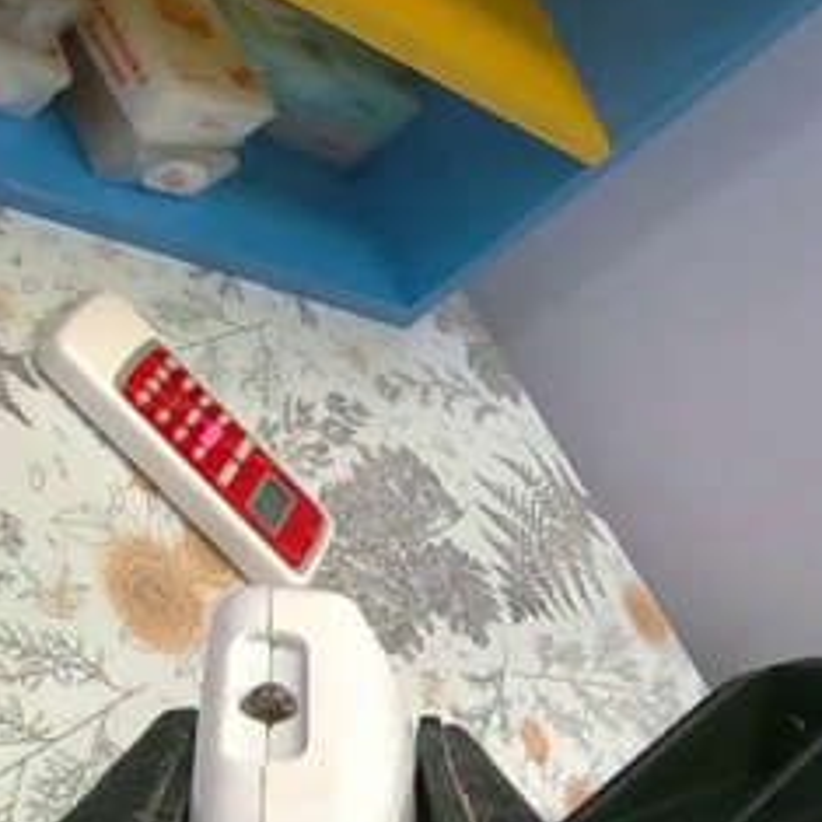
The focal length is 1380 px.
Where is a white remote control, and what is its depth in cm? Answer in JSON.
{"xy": [103, 358], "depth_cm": 49.9}
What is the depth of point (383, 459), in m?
0.638
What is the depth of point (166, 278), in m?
0.583
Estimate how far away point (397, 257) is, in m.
0.711
